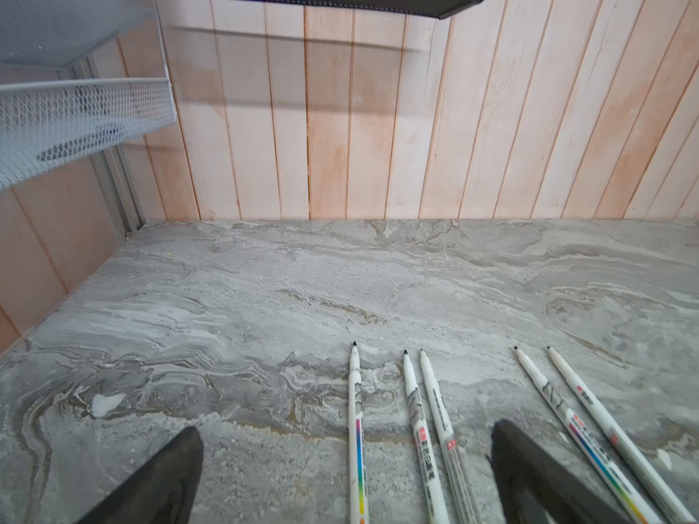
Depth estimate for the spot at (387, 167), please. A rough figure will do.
49 centimetres.

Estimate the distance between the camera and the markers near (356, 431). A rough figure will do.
19 centimetres.

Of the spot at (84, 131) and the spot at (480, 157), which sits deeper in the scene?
The spot at (480, 157).

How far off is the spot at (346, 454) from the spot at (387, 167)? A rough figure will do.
41 centimetres.

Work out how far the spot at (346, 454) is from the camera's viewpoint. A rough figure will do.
18 centimetres.

